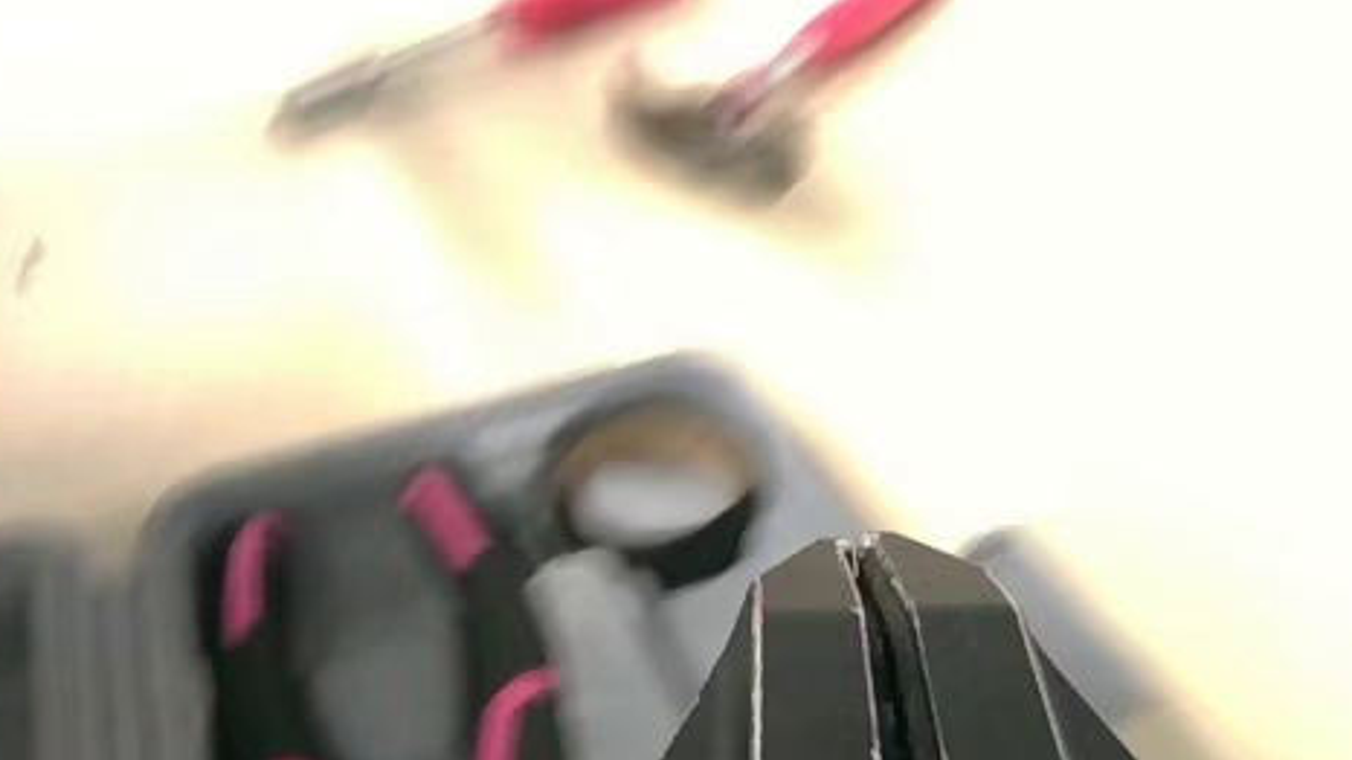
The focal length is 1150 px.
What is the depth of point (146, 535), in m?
0.208
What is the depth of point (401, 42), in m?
0.401
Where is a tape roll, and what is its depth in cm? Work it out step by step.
Position in the image: (677, 436)
Edges: (550, 444), (753, 522)
Size in the image = √((753 − 550)² + (522 − 444)²) = 217 px
Physical size ≈ 4.3 cm
Distance from the camera = focal length × physical size / size in the image = 1150 × 4.3 / 217 = 22.8 cm
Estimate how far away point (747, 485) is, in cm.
22.4
